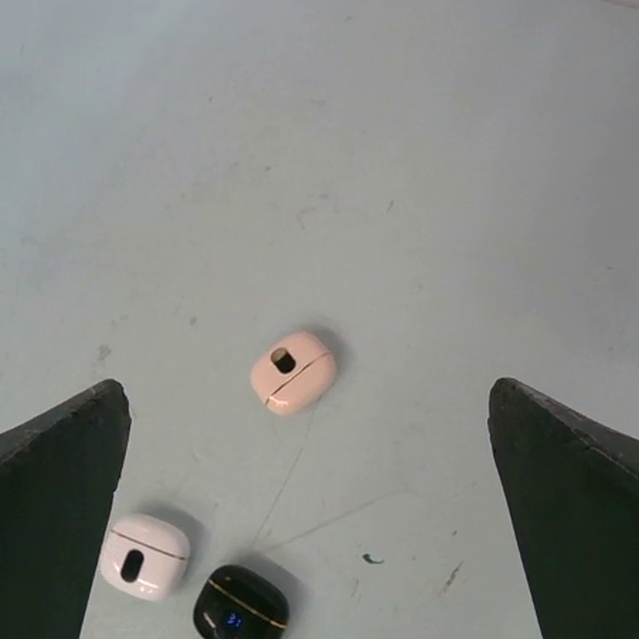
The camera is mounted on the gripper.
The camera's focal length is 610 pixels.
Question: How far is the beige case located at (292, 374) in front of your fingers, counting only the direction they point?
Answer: 5.4 inches.

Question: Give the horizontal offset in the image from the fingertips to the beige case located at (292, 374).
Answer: Something like 0.4 inches to the left.

